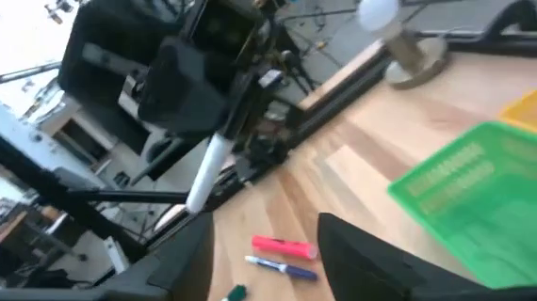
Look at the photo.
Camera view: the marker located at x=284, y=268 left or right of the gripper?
right
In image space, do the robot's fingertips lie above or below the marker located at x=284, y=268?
Above
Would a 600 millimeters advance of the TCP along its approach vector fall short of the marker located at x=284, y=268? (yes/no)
No
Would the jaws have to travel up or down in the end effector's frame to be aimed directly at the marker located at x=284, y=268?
Down
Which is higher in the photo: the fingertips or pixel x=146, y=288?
The fingertips
